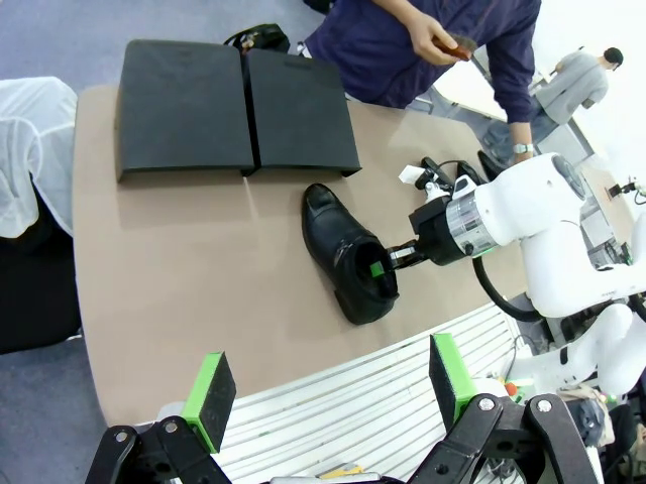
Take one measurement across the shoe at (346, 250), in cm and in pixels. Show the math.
Real size ≈ 10.2 cm
Endpoints: (320, 266), (373, 235)
Size in pixels = √((373 - 320)² + (266 - 235)²) = 61 px
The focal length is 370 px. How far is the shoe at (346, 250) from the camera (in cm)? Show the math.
Distance from the camera = focal length · real size / size in pixels = 370 · 10.2 / 61 = 61.9 cm
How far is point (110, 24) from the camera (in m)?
1.72
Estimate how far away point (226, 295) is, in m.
0.53
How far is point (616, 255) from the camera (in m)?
2.04
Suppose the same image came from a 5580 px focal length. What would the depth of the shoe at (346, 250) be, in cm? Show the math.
Distance from the camera = focal length · real size / size in pixels = 5580 · 10.2 / 61 = 933.0 cm
